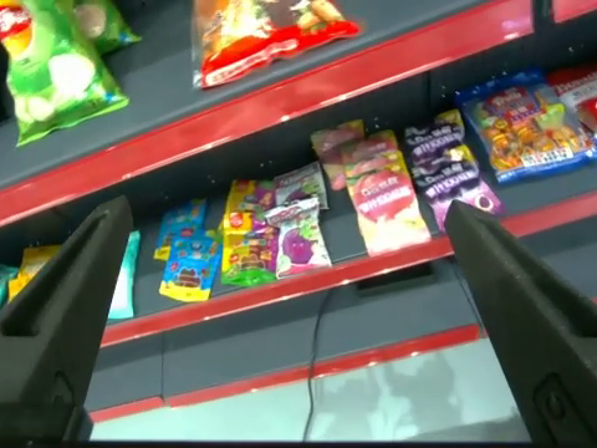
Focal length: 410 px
Question: What's the camera depth reading for the surface at x=443, y=101? Measure in cm. A rough figure will do.
Answer: 87

Question: Taking 60 cm as the threshold, is the surface at x=325, y=102 beyond it from the camera? Write 1 for yes and 0 for no.
Answer: 0

Question: The surface at x=560, y=85 and the surface at x=372, y=390: which of them is farther from the lens?
Answer: surface at x=372, y=390

Question: Measure the straight-line distance from the surface at x=372, y=390 to the surface at x=560, y=85. Measure in cm. A rough figure will do.
Answer: 79

Question: what depth is the surface at x=250, y=284 at
Measure in cm. A rough figure will do.
Answer: 77

Question: The surface at x=421, y=247 closer than the surface at x=469, y=423? Write 1 for yes and 0 for no.
Answer: 1

